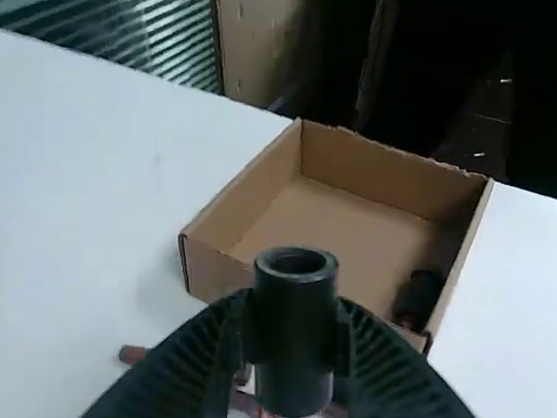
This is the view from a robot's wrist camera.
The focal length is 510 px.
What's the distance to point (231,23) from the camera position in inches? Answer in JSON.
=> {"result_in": 42.7}
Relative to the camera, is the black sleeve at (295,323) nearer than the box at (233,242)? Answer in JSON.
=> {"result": true}
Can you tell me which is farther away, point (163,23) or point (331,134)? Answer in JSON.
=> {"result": "point (163,23)"}
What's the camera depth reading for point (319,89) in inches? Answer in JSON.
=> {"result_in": 61.5}
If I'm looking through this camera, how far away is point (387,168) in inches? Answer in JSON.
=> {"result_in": 15.1}
